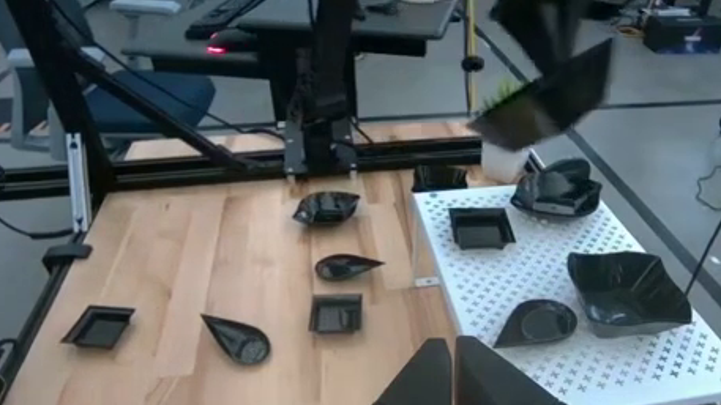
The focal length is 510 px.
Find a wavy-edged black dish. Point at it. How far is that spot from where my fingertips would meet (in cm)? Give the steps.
Where the fingertips would meet: pixel (455, 357), depth ≈ 10.9 cm
Wavy-edged black dish: pixel (635, 301), depth ≈ 43.4 cm
Forward = object depth - fingertip depth = 43.4 - 10.9 = 32.5 cm
Right of the fingertips ≈ 18.5 cm
Down from the fingertips ≈ 0.8 cm
Straight-line distance = √(forward² + right² + down²) = √(32.5² + 18.5² + 0.8²) = 37.4 cm
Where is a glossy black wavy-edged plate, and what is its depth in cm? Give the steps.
Position in the image: (325, 207)
Opposite edges: (297, 208), (355, 208)
Size in pixels = 355 - 297 = 58 px
Actual size ≈ 8.7 cm
Depth = focal length × actual size / size in pixels = 510 × 8.7 / 58 = 76.5 cm
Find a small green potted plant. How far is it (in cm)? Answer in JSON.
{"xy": [497, 172], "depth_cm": 87.2}
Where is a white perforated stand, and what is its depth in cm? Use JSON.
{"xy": [623, 377], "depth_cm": 40.7}
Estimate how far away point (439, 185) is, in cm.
84.0
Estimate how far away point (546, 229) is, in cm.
54.8
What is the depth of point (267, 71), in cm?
118.6
